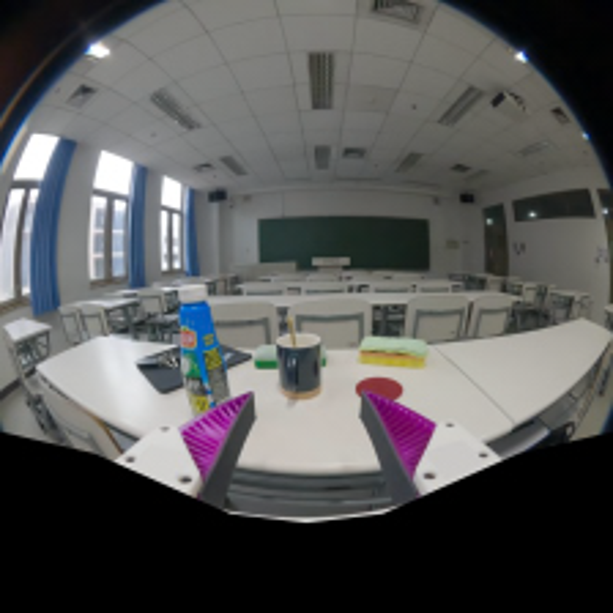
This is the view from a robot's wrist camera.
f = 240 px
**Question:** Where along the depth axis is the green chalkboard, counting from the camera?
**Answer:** roughly 4.99 m

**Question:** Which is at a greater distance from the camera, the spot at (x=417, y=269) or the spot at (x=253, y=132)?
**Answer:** the spot at (x=417, y=269)

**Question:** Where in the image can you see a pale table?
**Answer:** (x=466, y=379)

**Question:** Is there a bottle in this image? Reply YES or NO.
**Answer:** YES

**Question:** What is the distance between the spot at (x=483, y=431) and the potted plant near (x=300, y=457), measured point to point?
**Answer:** I'd need a view that shows the potted plant, and this one doesn't.

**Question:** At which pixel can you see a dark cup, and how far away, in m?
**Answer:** (x=302, y=359), 0.38 m

